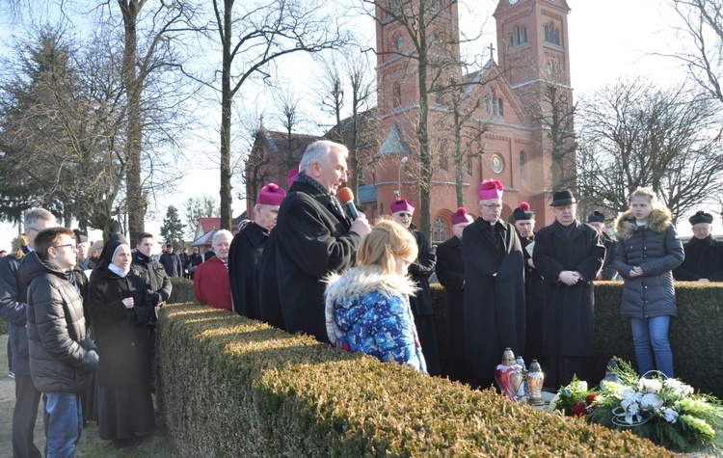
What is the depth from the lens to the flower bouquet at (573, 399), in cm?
367.6
